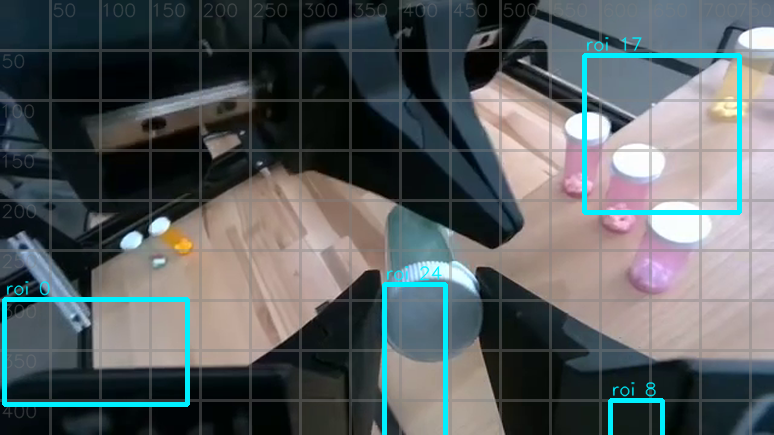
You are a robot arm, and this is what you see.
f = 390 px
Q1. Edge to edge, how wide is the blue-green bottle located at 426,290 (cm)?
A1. I'd say 2.3 centimetres.

